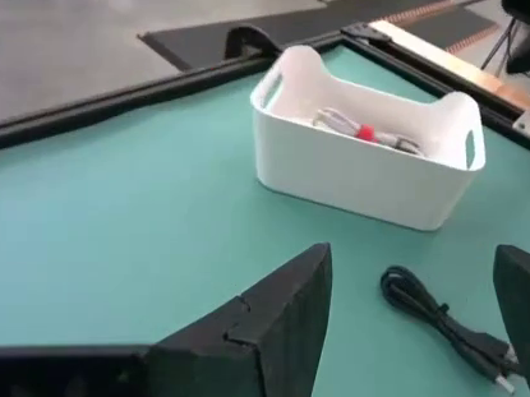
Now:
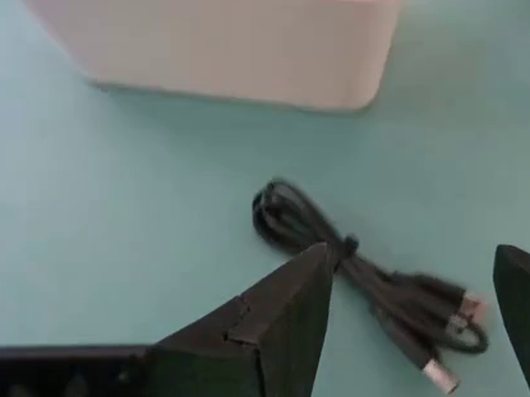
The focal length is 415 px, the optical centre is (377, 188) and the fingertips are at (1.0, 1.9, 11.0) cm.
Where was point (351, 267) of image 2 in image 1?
[445, 321]
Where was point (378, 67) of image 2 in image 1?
[450, 207]
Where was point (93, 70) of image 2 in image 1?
[274, 181]
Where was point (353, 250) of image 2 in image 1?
[445, 312]
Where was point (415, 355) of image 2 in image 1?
[488, 372]
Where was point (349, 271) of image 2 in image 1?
[444, 322]
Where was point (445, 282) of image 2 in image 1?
[502, 336]
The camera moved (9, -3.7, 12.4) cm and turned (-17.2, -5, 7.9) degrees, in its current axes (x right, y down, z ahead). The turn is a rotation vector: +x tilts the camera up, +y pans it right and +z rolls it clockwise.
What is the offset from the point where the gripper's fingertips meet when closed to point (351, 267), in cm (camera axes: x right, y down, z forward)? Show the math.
Match in image 1: (445, 321)
Lens distortion: small
Without the rotation = (445, 321) rotated by (17.2, 5, -7.9) degrees = (488, 181)
Parallax in x = 488 - 351 = 137 px
Pixels from centre = 488 - 377 = 111 px
Depth = (focal length * move right - pixels from centre * move ahead) / parallax = (415 * 9 - 111 * 12.4) / 137 = (3735 - 1376.4) / 137 = 2358.6 / 137 = 17.2 cm
Right of the camera = (x - centre x) * depth / focal length = (351 - 377) * 17.2 / 415 = -1.1 cm
Down from the camera = (y - centre y) * depth / focal length = (267 - 188) * 17.2 / 415 = 3.3 cm
Offset = (right, down, depth) - fingertips = (-1.1, 3.3, 17.2) - (1.0, 1.9, 11.0) = (-2.1, 1.4, 6.2) cm
If I closed now, would that point be between the fingertips? no
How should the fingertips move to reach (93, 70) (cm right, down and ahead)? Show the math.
Match in image 1: (274, 181)
Lens distortion: small
Without the rotation = (274, 181) rotated by (17.2, 5, -7.9) degrees = (299, 66)
Parallax in x = 299 - 93 = 206 px
Pixels from centre = 299 - 377 = -78 px
Depth = (focal length * move right - pixels from centre * move ahead) / parallax = (415 * 9 - (-78) * 12.4) / 206 = (3735 - (-967.2)) / 206 = 4702.2 / 206 = 22.8 cm
Right of the camera: about -15.8 cm
Down from the camera: about -6.6 cm
Offset = (right, down, depth) - fingertips = (-15.8, -6.6, 22.8) - (1.0, 1.9, 11.0) = (-16.8, -8.5, 11.8) cm
If I closed now, would that point be between the fingertips? no
